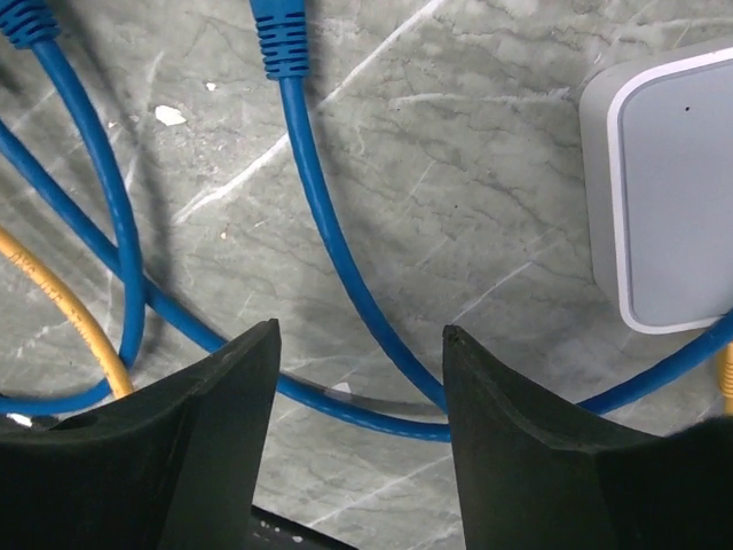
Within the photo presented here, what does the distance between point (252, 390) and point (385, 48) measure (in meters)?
0.093

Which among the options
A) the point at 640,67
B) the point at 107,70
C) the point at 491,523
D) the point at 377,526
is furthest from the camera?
the point at 377,526

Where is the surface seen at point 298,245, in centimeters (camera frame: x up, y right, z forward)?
(0.9, -2.1, 15.5)

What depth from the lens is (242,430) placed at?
111mm

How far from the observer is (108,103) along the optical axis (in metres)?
0.141

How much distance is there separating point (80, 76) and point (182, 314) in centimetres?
7.6

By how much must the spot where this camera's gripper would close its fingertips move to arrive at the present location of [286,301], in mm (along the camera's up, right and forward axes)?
(9, -24, 15)

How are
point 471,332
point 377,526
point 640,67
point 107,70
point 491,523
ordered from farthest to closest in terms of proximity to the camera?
point 377,526
point 471,332
point 107,70
point 640,67
point 491,523

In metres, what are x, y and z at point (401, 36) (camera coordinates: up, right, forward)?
(0.061, 0.009, 0.127)

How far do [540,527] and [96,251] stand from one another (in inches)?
5.55

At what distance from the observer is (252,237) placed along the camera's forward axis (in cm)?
15.6

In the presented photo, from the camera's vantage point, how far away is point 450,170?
141mm

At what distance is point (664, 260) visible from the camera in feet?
0.403

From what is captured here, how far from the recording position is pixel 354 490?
0.659 ft

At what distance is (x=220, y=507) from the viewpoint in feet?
0.316

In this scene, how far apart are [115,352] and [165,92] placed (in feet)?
0.273

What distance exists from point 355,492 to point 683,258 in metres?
0.148

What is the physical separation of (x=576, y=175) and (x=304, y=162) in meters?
0.076

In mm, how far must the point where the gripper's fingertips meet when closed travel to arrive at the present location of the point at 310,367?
34

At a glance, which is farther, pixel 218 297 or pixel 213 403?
pixel 218 297

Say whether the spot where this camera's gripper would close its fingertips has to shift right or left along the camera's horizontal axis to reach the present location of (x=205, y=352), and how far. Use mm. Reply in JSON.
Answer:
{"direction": "left", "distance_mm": 54}

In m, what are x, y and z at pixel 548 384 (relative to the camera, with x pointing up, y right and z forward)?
(-0.038, 0.063, 0.170)

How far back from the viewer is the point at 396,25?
0.413ft

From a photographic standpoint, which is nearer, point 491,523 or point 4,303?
point 491,523

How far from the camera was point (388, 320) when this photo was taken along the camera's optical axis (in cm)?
16.4

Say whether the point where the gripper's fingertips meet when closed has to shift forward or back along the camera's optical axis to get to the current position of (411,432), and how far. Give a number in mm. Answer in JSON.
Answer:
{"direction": "forward", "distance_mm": 24}

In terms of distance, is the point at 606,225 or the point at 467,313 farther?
the point at 467,313
